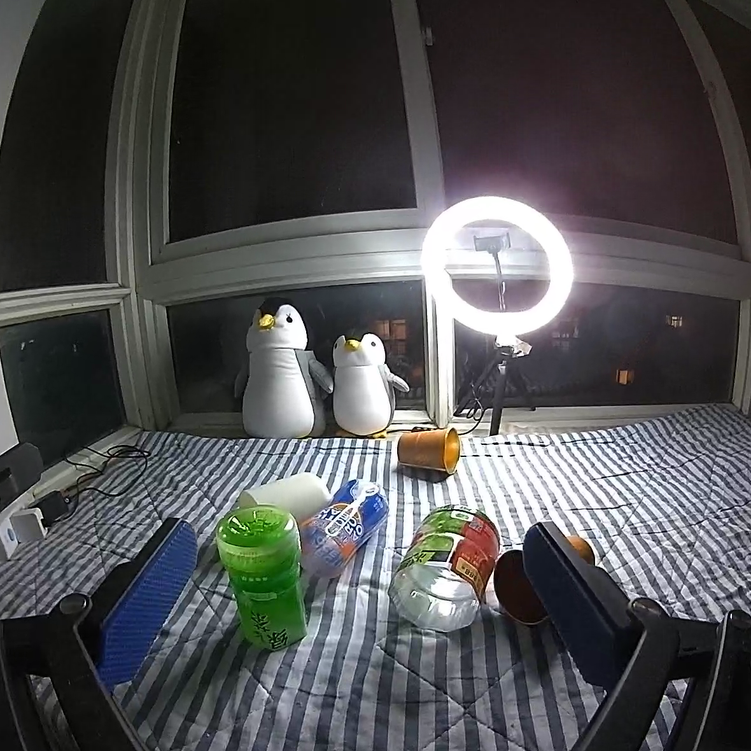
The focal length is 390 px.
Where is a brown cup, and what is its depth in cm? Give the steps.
Pixel: (428, 448)
Edge pixels: (397, 450), (460, 450)
Size in pixels = 460 - 397 = 63 px
Physical size ≈ 10.0 cm
Distance = focal length × physical size / size in pixels = 390 × 10.0 / 63 = 61.9 cm
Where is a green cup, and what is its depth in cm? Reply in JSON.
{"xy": [259, 540], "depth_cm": 26.9}
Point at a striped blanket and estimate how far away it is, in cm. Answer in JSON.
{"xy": [277, 715], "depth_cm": 21.9}
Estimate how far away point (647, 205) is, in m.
0.618
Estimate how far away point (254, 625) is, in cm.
28.4
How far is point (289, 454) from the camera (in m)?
0.692
